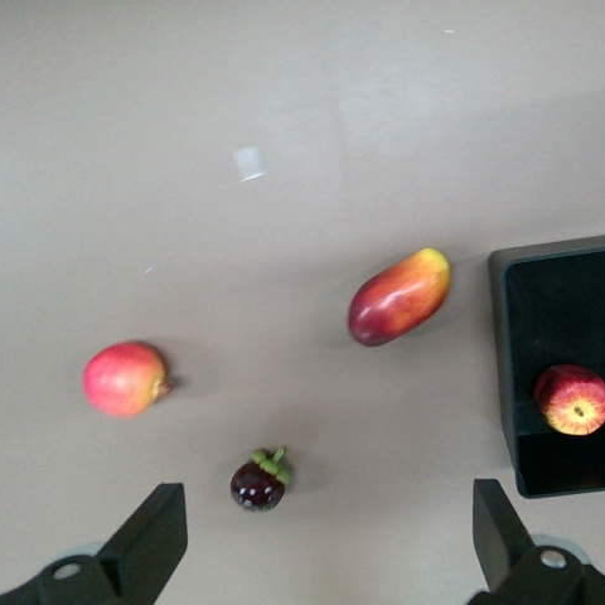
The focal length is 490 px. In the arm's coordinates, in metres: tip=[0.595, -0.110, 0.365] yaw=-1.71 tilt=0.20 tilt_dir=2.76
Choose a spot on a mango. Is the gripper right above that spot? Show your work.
Mango: at (397, 296)
Going straight down, the gripper lands at: (369, 269)
Gap right in the picture ≈ 0.027 m
Gap up in the picture ≈ -0.015 m
Picture right, in the arm's axes = (cos(yaw), sin(yaw)) = (cos(-1.71), sin(-1.71)) = (-0.139, -0.990)
Picture up, in the arm's axes = (-sin(yaw), cos(yaw)) = (0.990, -0.139)
Move = gap right · picture right + gap up · picture up = 0.027 · (-0.139, -0.990) + (-0.015) · (0.990, -0.139) = (-0.019, -0.025) m
New position = tip + move = (0.595, -0.110) + (-0.019, -0.025) = (0.576, -0.135) m
Length of the move = √((-0.019)² + (-0.025)²) = 0.031 m
Lined up (within 0.02 m)? 0.031 ≥ 0.02, so no
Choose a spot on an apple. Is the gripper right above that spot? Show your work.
Apple: at (572, 400)
Going straight down, the gripper lands at: (369, 269)
Gap right in the picture ≈ 0.203 m
Gap up in the picture ≈ -0.123 m
Picture right, in the arm's axes = (cos(yaw), sin(yaw)) = (cos(-1.71), sin(-1.71)) = (-0.139, -0.990)
Picture up, in the arm's axes = (-sin(yaw), cos(yaw)) = (0.990, -0.139)
Move = gap right · picture right + gap up · picture up = 0.203 · (-0.139, -0.990) + (-0.123) · (0.990, -0.139) = (-0.150, -0.184) m
New position = tip + move = (0.595, -0.110) + (-0.150, -0.184) = (0.445, -0.294) m
Length of the move = √((-0.150)² + (-0.184)²) = 0.237 m
Lined up (within 0.02 m)? 0.237 ≥ 0.02, so no
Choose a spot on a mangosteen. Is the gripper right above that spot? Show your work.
Mangosteen: at (259, 479)
Going straight down, the gripper lands at: (369, 269)
Gap right in the picture ≈ -0.126 m
Gap up in the picture ≈ -0.227 m
Picture right, in the arm's axes = (cos(yaw), sin(yaw)) = (cos(-1.71), sin(-1.71)) = (-0.139, -0.990)
Picture up, in the arm's axes = (-sin(yaw), cos(yaw)) = (0.990, -0.139)
Move = gap right · picture right + gap up · picture up = -0.126 · (-0.139, -0.990) + (-0.227) · (0.990, -0.139) = (-0.207, 0.156) m
New position = tip + move = (0.595, -0.110) + (-0.207, 0.156) = (0.388, 0.046) m
Length of the move = √((-0.207)² + 0.156²) = 0.259 m
Lined up (within 0.02 m)? 0.259 ≥ 0.02, so no
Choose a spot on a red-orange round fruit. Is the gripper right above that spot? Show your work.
Red-orange round fruit: at (124, 377)
Going straight down, the gripper lands at: (369, 269)
Gap right in the picture ≈ -0.251 m
Gap up in the picture ≈ -0.096 m
Picture right, in the arm's axes = (cos(yaw), sin(yaw)) = (cos(-1.71), sin(-1.71)) = (-0.139, -0.990)
Picture up, in the arm's axes = (-sin(yaw), cos(yaw)) = (0.990, -0.139)
Move = gap right · picture right + gap up · picture up = -0.251 · (-0.139, -0.990) + (-0.096) · (0.990, -0.139) = (-0.060, 0.262) m
New position = tip + move = (0.595, -0.110) + (-0.060, 0.262) = (0.535, 0.152) m
Length of the move = √((-0.060)² + 0.262²) = 0.269 m
Lined up (within 0.02 m)? 0.269 ≥ 0.02, so no
